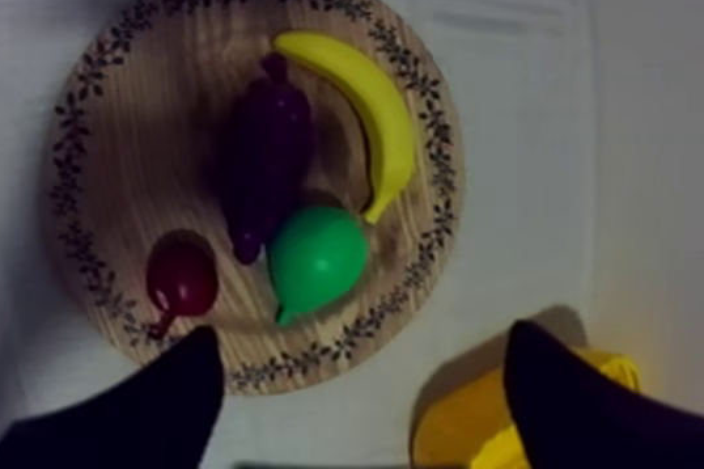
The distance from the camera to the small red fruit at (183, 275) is 28 centimetres.
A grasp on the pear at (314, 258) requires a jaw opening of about 6 centimetres.
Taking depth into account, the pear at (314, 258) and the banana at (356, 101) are 11 centimetres apart.
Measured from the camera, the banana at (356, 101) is 34 centimetres away.
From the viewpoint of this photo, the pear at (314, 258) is 30 centimetres away.
